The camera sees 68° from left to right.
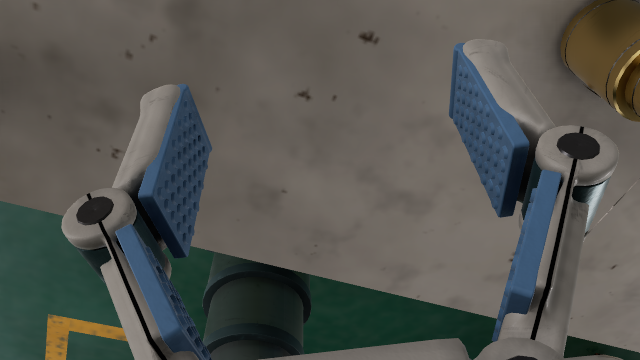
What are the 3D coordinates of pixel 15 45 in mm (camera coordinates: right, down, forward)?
(-200, -88, 311)

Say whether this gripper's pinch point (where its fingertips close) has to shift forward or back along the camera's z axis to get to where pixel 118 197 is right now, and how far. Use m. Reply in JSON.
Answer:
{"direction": "back", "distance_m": 0.033}

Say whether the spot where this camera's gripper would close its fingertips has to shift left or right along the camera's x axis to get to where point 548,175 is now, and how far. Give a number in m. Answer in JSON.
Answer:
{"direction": "right", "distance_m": 0.043}

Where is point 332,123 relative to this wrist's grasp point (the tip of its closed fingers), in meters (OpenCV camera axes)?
(0.008, -0.023, 0.217)

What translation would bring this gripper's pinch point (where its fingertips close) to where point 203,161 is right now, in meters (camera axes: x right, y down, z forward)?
(-0.036, 0.013, 0.005)

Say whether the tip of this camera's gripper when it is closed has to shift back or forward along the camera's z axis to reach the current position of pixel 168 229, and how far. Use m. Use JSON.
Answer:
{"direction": "back", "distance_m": 0.023}

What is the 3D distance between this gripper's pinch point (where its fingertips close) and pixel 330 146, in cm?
22.9

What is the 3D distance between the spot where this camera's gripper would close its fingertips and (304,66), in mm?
199

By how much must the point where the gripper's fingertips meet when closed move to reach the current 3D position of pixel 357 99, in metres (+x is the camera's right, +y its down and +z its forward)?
(0.025, -0.039, 0.206)

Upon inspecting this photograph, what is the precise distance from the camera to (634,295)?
47.7cm

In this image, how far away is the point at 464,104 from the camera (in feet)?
0.424

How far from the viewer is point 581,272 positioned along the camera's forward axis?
455mm

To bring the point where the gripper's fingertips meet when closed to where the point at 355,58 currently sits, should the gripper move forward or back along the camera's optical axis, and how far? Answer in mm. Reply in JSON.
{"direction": "forward", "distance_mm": 187}

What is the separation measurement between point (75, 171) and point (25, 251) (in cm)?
138.1

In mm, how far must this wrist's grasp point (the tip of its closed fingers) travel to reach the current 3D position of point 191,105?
39

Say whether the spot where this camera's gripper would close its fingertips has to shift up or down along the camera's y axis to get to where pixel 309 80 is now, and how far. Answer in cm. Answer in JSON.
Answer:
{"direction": "up", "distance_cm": 5.1}

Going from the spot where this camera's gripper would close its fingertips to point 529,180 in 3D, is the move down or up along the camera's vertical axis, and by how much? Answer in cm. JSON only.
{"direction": "down", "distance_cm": 1.9}

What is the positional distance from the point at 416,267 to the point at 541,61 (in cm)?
21.1

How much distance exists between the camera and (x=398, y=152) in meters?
0.368

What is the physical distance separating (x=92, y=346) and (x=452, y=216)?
5.955 feet
